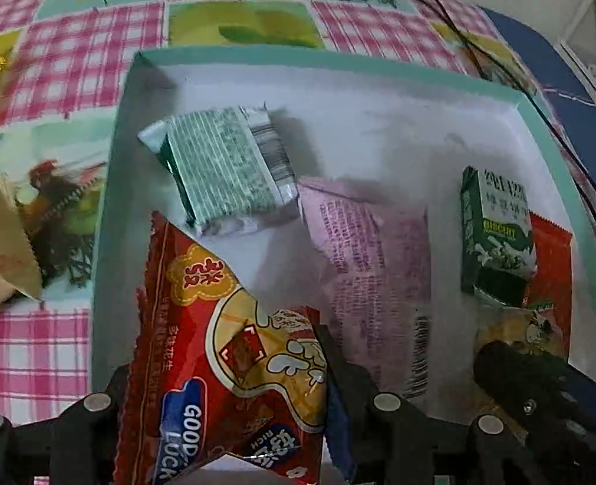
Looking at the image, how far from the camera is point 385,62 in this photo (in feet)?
0.678

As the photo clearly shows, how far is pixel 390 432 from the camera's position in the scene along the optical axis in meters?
0.071

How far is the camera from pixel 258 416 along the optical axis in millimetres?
81

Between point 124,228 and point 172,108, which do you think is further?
point 172,108

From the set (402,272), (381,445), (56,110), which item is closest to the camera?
(381,445)

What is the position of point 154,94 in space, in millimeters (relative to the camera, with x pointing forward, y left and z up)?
(188, 82, 88)

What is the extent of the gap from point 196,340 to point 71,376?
96mm

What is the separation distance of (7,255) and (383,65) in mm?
233

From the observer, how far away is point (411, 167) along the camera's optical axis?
0.206 metres

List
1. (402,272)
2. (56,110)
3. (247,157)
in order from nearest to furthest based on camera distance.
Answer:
(402,272)
(247,157)
(56,110)

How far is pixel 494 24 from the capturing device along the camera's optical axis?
35.0cm

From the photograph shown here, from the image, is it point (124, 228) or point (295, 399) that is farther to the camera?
point (124, 228)

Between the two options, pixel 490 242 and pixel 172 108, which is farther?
pixel 172 108

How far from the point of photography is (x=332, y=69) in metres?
0.205

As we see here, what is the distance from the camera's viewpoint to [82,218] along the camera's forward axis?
0.157 meters

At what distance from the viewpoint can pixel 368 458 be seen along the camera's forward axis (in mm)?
67

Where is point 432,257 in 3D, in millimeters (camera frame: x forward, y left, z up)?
(183, -72, -8)

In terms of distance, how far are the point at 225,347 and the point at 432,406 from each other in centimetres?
12.2

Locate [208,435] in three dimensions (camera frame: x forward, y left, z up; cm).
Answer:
(6.9, 1.8, -4.2)

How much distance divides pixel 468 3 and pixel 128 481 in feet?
1.735

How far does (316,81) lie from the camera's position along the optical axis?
0.210 m

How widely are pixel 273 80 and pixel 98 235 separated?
0.461ft

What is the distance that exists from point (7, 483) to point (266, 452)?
6.1cm
